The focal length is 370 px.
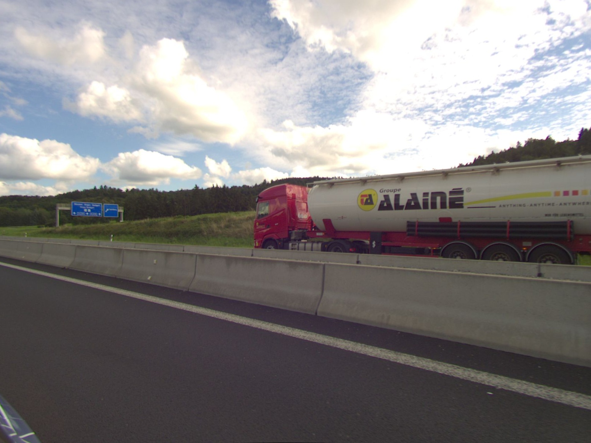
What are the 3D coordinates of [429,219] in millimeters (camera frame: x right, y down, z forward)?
(4986, -65, 13769)

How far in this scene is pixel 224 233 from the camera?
37839 millimetres

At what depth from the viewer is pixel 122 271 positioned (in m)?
10.2

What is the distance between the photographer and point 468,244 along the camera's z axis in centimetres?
1325

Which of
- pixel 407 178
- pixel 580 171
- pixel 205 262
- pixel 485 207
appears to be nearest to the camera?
pixel 205 262

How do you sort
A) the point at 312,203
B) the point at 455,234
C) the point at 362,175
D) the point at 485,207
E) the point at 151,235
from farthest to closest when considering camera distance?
the point at 151,235, the point at 312,203, the point at 362,175, the point at 455,234, the point at 485,207

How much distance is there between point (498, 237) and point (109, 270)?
40.3 feet

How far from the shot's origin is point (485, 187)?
1251 centimetres

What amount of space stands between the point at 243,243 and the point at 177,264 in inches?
1004

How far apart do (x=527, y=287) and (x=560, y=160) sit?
9229mm

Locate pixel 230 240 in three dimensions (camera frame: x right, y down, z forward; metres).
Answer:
(-6.36, 1.77, 35.77)

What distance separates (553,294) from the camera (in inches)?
162

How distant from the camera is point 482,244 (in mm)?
12949

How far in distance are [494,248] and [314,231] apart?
725 cm

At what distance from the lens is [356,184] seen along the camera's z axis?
16.0 metres

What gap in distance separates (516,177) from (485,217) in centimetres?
157

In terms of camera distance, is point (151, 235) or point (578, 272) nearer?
point (578, 272)

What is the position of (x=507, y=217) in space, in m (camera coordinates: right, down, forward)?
(6.91, -0.11, 12.16)

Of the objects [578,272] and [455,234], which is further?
[455,234]

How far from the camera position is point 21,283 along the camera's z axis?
32.0 feet

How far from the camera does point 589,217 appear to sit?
10880mm

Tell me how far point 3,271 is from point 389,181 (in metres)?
14.4

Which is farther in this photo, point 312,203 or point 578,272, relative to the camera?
point 312,203
